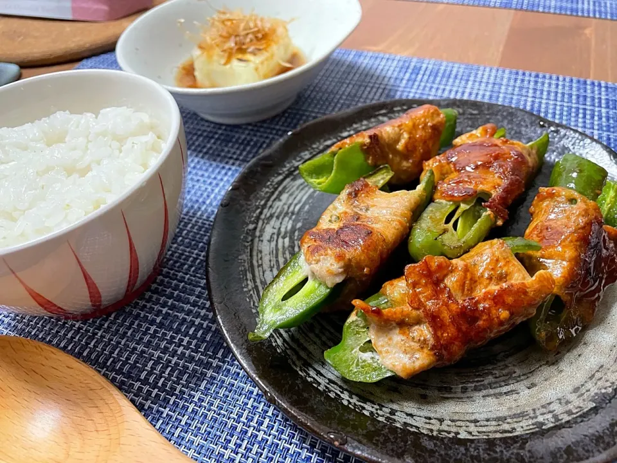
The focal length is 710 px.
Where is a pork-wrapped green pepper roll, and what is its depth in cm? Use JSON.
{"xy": [439, 311], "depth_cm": 25.3}
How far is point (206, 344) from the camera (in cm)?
29.0
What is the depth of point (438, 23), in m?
0.52
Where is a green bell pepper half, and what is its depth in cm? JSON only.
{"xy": [360, 339], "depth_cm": 25.9}
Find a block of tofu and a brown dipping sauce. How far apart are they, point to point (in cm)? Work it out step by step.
Block of tofu: at (241, 49), depth ≈ 41.1 cm
Brown dipping sauce: at (192, 83), depth ≈ 43.5 cm
Difference in the image plane ≈ 3.5 cm
Depth difference = 43.5 − 41.1 = 2.4 cm
Straight-line distance = √(difference in the image plane² + depth difference²) = √(3.5² + 2.4²) = 4.2 cm
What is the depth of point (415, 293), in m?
0.26
